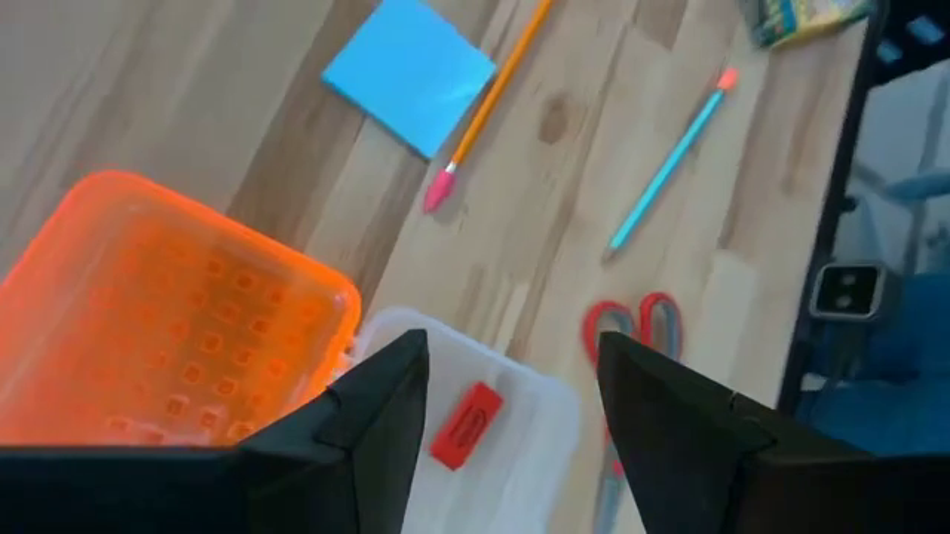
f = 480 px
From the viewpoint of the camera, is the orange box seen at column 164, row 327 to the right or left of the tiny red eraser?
left
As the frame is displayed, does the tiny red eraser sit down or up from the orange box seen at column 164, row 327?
down
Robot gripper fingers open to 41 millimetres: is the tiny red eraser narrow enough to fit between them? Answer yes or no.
Yes
